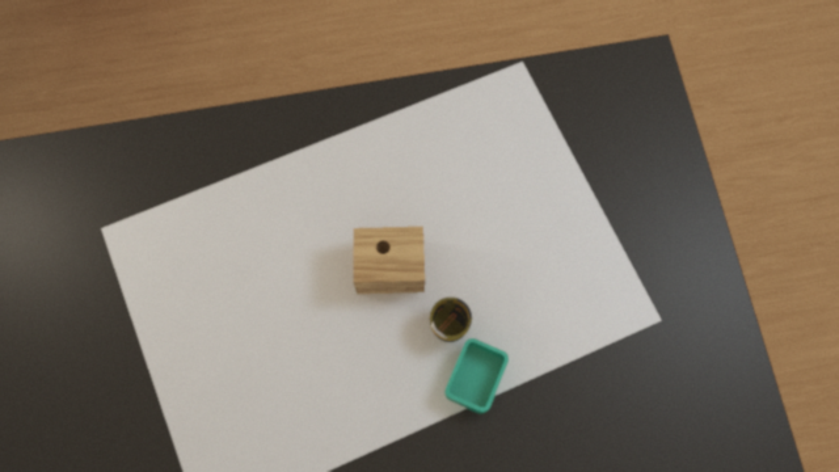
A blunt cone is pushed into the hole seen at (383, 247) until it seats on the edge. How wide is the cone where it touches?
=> 17 millimeters.
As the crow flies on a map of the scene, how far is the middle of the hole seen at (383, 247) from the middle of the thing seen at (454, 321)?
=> 111 millimeters.
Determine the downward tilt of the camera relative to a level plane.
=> 73°.
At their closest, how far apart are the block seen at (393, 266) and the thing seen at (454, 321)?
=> 25 millimeters.
